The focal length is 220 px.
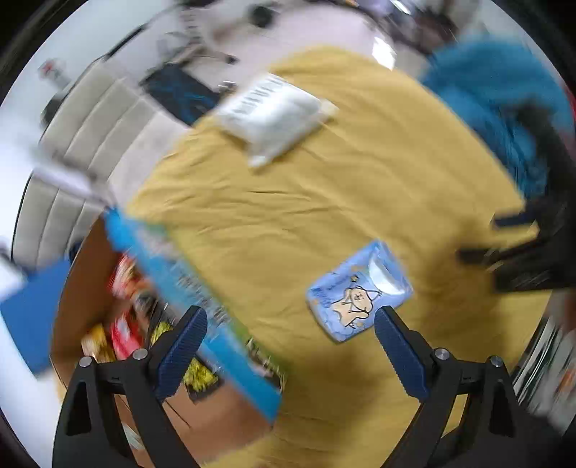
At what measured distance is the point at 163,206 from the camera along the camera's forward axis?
27.3 centimetres

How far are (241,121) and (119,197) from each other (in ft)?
2.46

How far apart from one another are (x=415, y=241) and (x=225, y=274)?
232 millimetres

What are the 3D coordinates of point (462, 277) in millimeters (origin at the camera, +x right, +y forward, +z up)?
(222, 217, -42)

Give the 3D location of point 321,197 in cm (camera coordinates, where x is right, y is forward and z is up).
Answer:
(3.7, 25.3, 5.5)

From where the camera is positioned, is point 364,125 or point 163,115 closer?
point 364,125

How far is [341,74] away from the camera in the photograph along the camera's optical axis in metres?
0.27

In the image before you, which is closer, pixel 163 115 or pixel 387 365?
pixel 387 365

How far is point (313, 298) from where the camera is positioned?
22.8cm

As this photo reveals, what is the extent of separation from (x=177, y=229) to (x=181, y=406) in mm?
268

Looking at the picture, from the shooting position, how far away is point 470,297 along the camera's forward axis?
0.697ft

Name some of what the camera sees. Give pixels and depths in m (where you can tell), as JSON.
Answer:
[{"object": "crumpled teal fabric", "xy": [496, 90]}, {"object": "white soft packet", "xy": [273, 115], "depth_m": 0.243}]

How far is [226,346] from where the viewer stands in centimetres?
16.3

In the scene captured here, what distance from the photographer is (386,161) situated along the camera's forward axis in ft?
0.81

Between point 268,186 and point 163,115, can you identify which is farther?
point 163,115

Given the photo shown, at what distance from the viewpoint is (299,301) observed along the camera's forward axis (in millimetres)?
242

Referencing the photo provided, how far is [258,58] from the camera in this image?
1.19 m

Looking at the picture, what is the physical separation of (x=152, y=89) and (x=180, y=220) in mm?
1563
